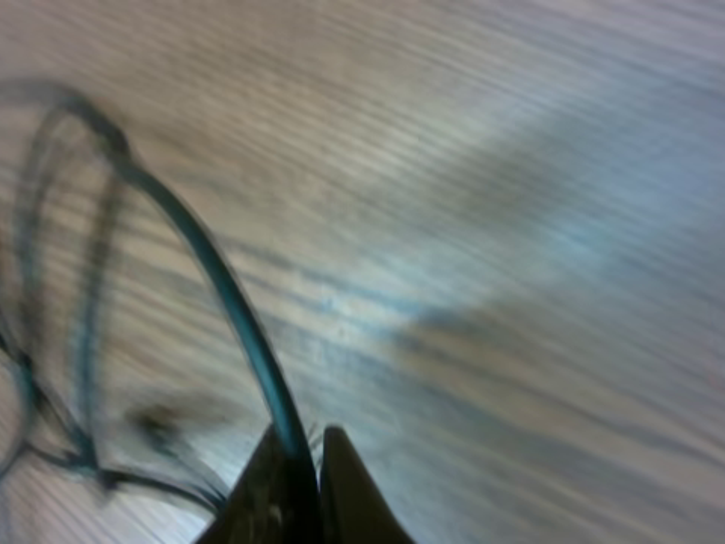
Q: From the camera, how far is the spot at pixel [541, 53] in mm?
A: 155 millimetres.
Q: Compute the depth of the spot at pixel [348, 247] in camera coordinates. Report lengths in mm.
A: 171 millimetres.
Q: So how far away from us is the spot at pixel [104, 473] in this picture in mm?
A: 198 millimetres.
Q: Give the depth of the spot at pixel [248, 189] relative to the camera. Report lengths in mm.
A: 178 millimetres.
